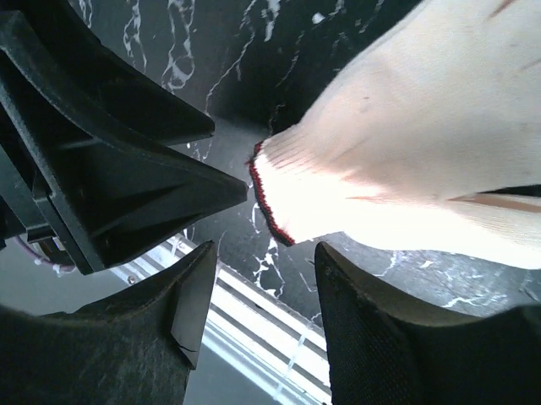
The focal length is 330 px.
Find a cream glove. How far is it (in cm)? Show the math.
Pixel: (427, 124)
Opposite edges: (395, 25), (395, 249)
Size in the image = 249 - 25 = 224 px
Real size ≈ 12.4 cm
Depth = focal length * real size / size in the image = 330 * 12.4 / 224 = 18.3 cm
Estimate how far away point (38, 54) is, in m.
0.10
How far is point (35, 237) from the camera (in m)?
0.14
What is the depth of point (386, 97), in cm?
17.4
